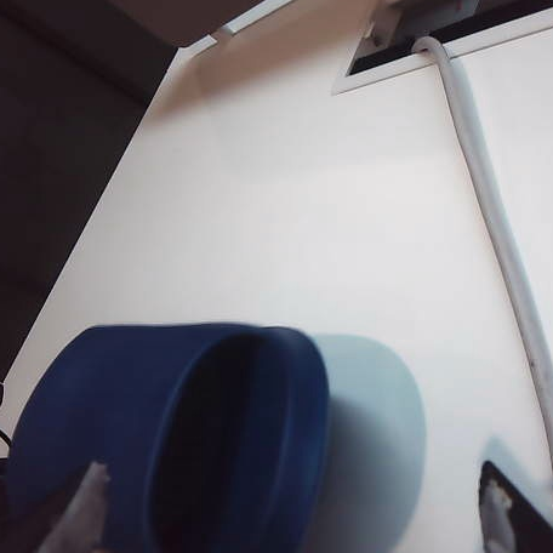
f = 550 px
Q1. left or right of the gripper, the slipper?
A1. left

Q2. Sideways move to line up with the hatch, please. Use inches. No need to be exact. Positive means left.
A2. -2

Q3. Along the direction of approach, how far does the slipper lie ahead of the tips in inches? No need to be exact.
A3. 3

